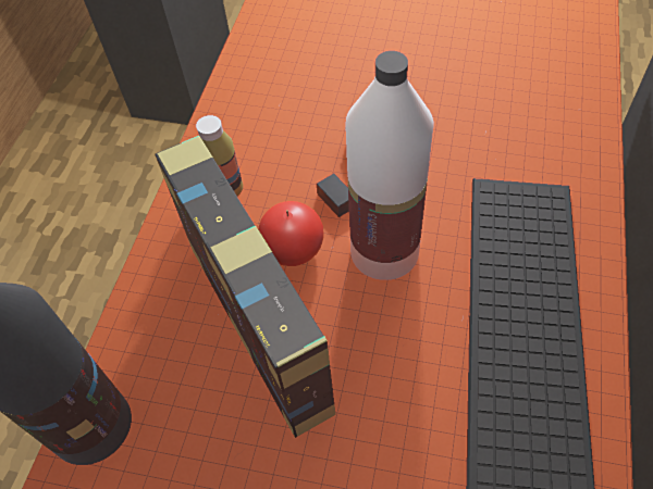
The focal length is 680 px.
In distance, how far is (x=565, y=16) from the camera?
110.7 centimetres

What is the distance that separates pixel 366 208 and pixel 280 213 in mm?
130

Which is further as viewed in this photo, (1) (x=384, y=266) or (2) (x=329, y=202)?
(2) (x=329, y=202)

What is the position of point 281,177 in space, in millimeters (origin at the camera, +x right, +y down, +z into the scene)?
(-62, -93, 942)

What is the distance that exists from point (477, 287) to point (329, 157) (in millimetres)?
291

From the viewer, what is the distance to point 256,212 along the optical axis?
0.91 m

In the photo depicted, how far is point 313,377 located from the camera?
0.64 metres

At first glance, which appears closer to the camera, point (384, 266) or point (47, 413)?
point (47, 413)

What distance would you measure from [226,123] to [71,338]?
1.567ft

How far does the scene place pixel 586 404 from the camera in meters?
0.72

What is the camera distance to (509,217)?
867 millimetres

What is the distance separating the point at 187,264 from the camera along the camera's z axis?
0.87 meters

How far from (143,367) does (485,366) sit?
0.39 meters

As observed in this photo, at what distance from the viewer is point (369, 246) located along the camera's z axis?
2.584 feet

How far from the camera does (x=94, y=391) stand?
2.156 feet

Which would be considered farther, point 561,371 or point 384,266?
point 384,266

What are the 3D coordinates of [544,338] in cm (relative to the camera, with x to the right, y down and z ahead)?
(25.2, 10.9, 76.9)
